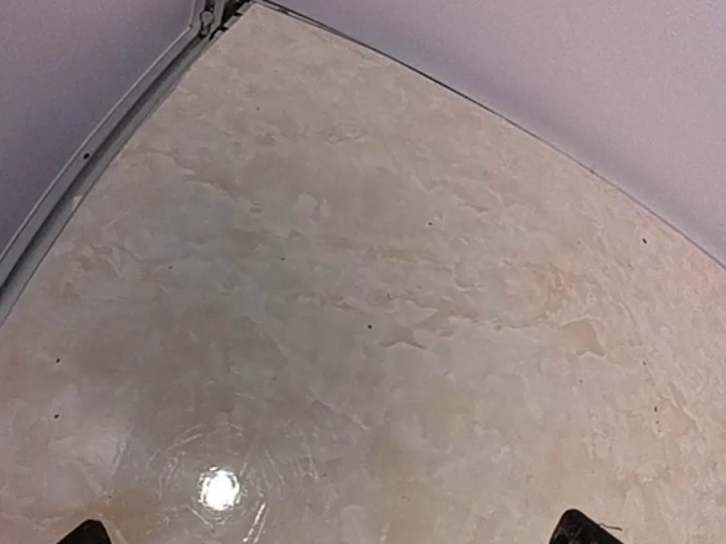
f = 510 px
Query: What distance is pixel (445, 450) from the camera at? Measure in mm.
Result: 261
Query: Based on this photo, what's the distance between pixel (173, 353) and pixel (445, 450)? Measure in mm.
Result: 150
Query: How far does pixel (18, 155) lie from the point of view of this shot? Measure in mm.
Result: 236
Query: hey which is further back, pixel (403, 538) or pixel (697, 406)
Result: pixel (697, 406)
